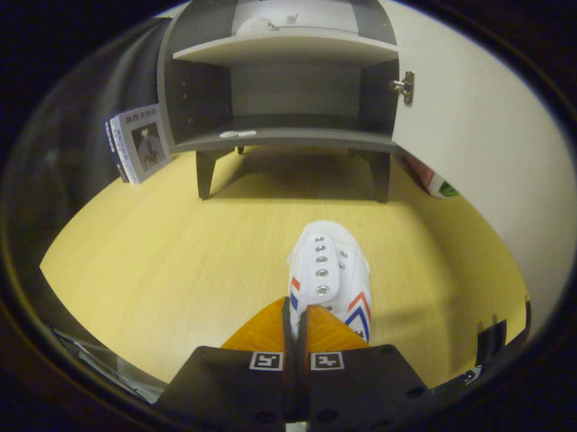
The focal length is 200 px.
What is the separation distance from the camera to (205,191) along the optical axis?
333 millimetres

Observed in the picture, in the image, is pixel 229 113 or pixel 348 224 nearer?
pixel 348 224

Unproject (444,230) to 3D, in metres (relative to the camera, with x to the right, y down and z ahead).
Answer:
(0.267, 0.025, 0.260)

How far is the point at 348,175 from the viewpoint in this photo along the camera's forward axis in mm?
400

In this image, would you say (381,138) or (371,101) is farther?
(371,101)

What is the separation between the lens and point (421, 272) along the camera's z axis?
0.662 feet

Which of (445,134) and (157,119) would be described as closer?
(445,134)

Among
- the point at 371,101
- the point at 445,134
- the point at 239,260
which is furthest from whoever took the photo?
the point at 371,101

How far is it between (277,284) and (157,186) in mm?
407

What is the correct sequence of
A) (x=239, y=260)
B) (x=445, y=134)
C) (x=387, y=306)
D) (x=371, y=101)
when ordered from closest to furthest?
(x=445, y=134) < (x=387, y=306) < (x=239, y=260) < (x=371, y=101)

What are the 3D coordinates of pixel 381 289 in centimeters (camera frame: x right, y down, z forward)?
(10.4, 9.4, 18.8)

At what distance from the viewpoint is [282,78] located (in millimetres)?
386

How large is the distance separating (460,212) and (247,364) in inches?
17.90

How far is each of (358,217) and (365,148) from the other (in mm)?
120

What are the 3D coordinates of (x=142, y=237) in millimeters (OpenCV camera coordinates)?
(-244, 38, 259)

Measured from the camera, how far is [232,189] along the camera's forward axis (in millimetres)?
357

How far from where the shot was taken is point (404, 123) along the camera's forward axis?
195 mm

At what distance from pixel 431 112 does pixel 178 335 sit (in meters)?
0.383

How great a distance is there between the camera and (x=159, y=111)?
0.410 m

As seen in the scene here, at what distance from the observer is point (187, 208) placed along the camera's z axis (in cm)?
31.8

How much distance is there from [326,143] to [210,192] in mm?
233

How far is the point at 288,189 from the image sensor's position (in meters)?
0.360

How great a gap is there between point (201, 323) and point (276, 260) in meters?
0.125
